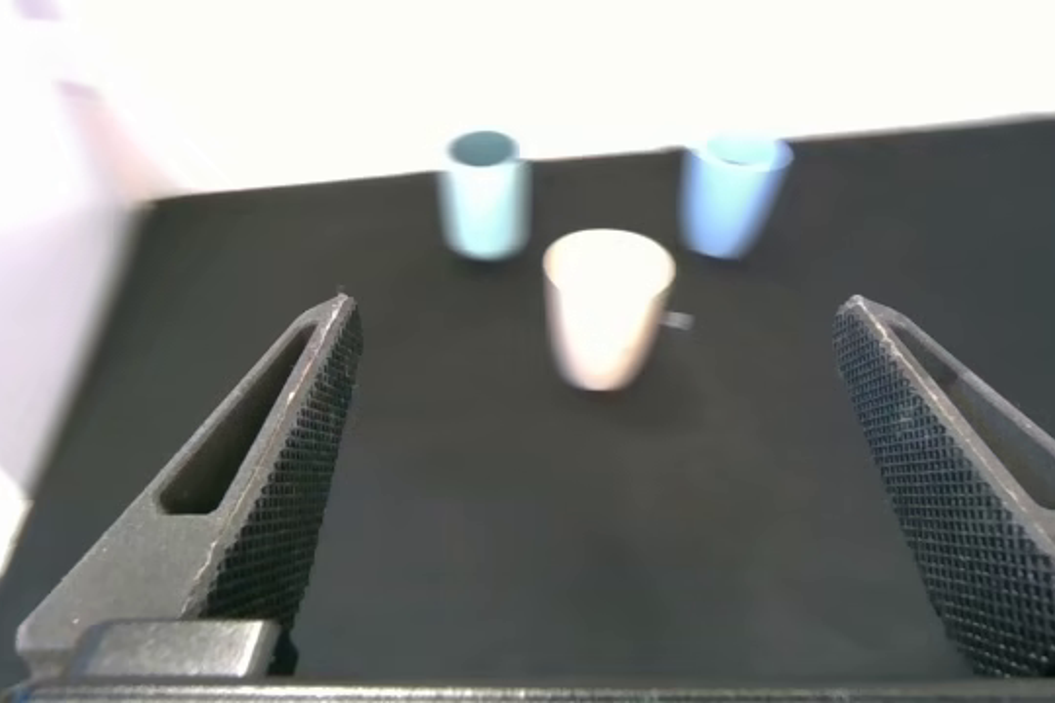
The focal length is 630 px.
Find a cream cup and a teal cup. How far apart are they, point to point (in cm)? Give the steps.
Cream cup: at (608, 309), depth ≈ 41.3 cm
Teal cup: at (487, 192), depth ≈ 53.6 cm
Difference in the image plane ≈ 13.9 cm
Depth difference = 53.6 - 41.3 = 12.3 cm
Total distance = √(difference in the image plane² + depth difference²) = √(13.9² + 12.3²) = 18.6 cm
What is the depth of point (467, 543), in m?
0.390
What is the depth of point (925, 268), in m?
0.599
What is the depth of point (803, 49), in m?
0.720
